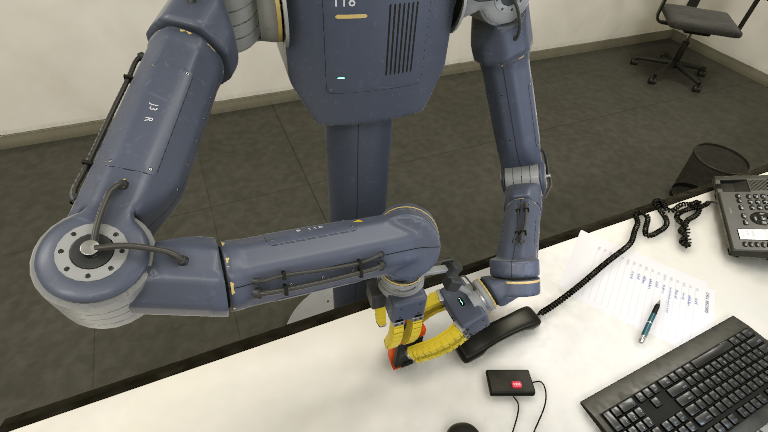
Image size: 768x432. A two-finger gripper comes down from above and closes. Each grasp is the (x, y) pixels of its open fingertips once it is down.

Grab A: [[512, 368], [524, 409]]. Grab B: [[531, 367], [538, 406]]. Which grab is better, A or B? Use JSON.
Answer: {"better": "A", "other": "slips"}

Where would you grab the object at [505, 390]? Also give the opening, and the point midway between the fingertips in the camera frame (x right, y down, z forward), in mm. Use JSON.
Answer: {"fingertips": [[505, 365], [511, 408]], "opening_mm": 81, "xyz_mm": [234, 320, 808]}

